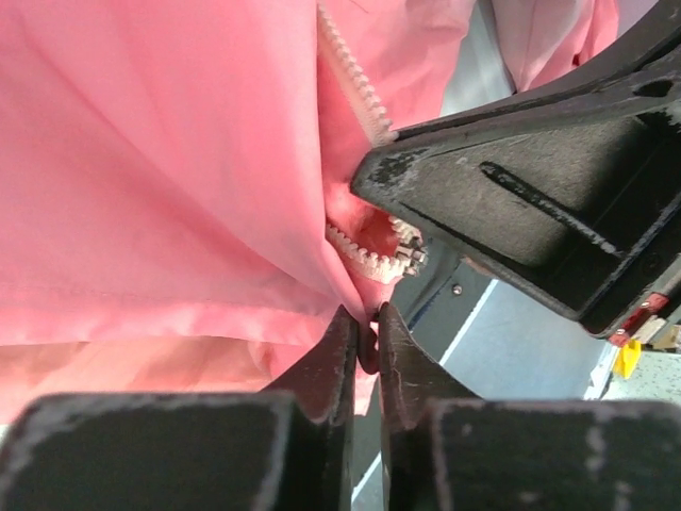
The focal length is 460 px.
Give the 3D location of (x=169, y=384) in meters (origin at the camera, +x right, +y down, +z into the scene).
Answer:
(-0.087, 0.066, 0.240)

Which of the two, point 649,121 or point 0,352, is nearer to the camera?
point 649,121

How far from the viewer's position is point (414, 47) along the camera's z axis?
331mm

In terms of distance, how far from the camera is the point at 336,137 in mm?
129

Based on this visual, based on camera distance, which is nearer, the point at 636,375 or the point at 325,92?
the point at 325,92

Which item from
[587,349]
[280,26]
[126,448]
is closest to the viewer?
[126,448]

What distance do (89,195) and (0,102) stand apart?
0.043 meters

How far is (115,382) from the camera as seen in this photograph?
22.4 cm

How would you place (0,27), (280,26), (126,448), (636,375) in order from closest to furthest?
(126,448) → (280,26) → (0,27) → (636,375)

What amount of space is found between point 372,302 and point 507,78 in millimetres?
399

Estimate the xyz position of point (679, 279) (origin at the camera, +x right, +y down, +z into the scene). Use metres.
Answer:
(0.096, 0.007, 0.121)

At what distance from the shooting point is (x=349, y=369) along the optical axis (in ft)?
0.296

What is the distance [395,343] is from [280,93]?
0.066 meters

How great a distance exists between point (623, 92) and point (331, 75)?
7.8cm

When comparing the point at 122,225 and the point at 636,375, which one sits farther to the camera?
the point at 636,375

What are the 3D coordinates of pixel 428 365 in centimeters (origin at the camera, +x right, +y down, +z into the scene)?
(1.8, 2.2, 9.2)

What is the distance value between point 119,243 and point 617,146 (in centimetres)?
18.1

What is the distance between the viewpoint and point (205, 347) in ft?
0.803

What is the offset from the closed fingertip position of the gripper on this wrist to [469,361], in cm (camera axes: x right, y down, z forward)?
(12.5, 9.1, 31.3)

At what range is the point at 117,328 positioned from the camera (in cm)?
19.2

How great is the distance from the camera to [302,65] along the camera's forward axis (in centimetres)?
11.2

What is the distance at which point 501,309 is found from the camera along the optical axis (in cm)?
49.8

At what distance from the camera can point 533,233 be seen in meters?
0.133

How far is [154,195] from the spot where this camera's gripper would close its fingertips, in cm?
10.3

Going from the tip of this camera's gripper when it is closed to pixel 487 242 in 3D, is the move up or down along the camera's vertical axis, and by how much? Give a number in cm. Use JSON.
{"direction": "up", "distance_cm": 2.2}

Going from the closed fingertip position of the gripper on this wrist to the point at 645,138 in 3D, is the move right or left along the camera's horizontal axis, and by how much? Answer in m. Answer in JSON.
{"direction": "right", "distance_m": 0.077}

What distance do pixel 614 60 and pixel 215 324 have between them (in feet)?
0.583
